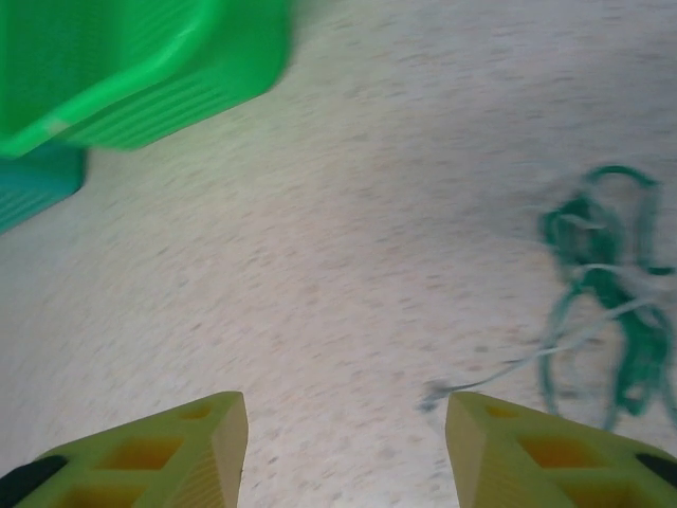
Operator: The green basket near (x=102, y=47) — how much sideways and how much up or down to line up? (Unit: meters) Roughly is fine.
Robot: left 0.23m, up 0.08m
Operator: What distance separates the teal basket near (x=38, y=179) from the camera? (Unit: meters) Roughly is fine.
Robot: 0.36m
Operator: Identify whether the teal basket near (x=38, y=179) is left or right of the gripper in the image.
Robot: left
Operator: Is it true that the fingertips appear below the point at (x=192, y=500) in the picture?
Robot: no
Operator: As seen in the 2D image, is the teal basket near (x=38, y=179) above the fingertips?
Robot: yes
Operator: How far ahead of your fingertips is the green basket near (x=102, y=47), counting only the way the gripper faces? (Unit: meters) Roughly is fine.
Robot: 0.37m
